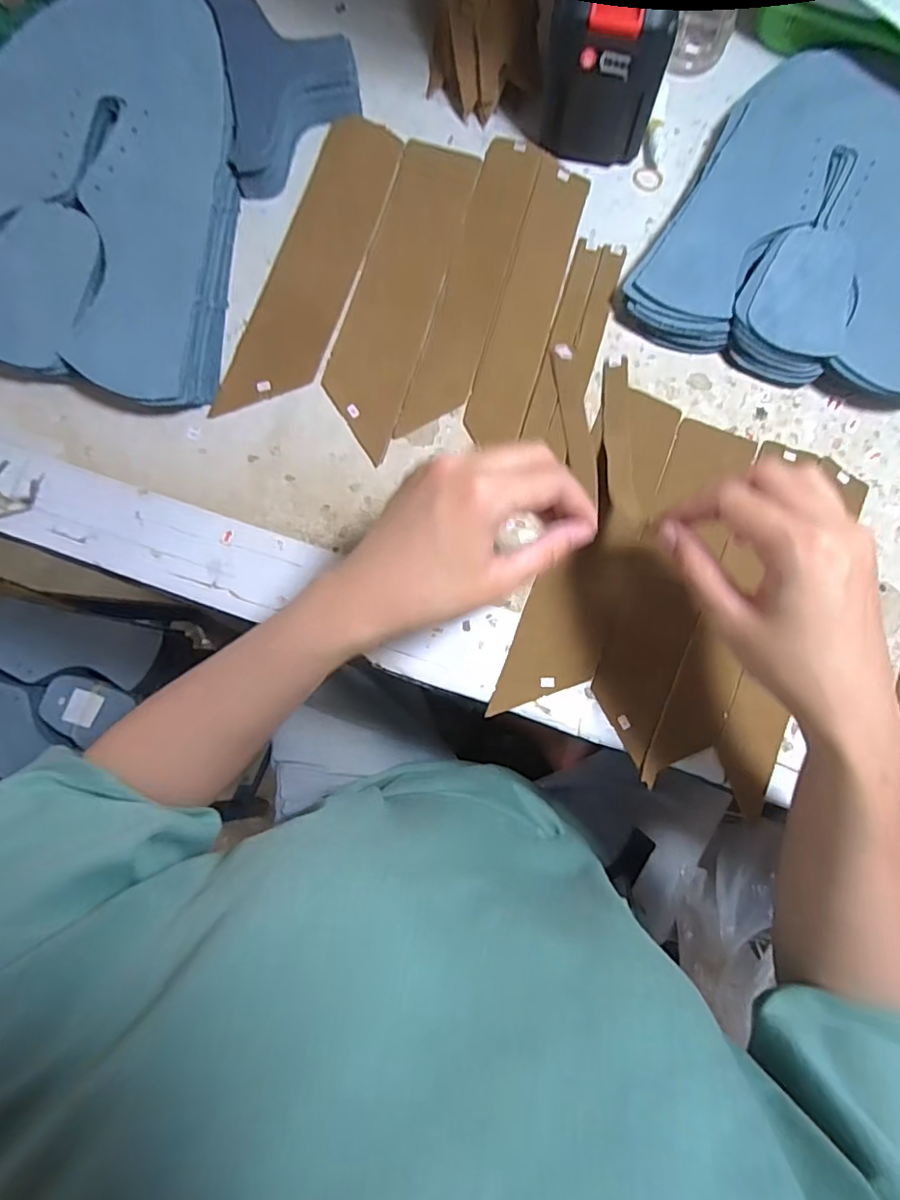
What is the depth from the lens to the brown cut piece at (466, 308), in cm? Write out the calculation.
Edge pixels: (514, 142), (419, 429)
Real span across the line of sight ≈ 21.1 cm
Apparent span = √((514 − 419)² + (429 − 142)²) = 302 px
Focal length ≈ 550 px
Depth = focal length × real span ÷ apparent span = 550 × 21.1 ÷ 302 = 38.4 cm
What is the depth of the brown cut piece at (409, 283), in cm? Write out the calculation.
Edge pixels: (456, 151), (356, 441)
Real span across the line of sight ≈ 21.3 cm
Apparent span = √((456 − 356)² + (441 − 151)²) = 307 px
Depth = focal length × real span ÷ apparent span = 550 × 21.3 ÷ 307 = 38.2 cm
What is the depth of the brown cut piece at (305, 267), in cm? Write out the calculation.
Edge pixels: (368, 122), (248, 407)
Real span across the line of sight ≈ 21.4 cm
Apparent span = √((368 − 248)² + (407 − 122)²) = 309 px
Depth = focal length × real span ÷ apparent span = 550 × 21.4 ÷ 309 = 38.1 cm
